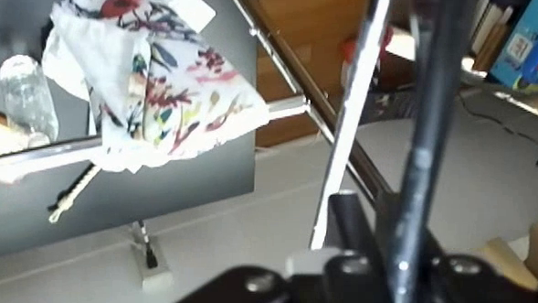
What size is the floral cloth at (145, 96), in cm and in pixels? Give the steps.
True span ~ 22.7 cm
Endpoints: (53, 9), (203, 151)
Span in pixels = sqrt((203 - 53)**2 + (151 - 9)**2) = 207 px
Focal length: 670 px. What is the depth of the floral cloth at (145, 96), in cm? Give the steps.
Distance from the camera = focal length * true span / span in pixels = 670 * 22.7 / 207 = 73.5 cm
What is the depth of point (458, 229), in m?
1.676
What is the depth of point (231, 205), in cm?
184.8
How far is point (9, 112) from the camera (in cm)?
102.1
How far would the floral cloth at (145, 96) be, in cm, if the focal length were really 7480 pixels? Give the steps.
Distance from the camera = focal length * true span / span in pixels = 7480 * 22.7 / 207 = 820.3 cm
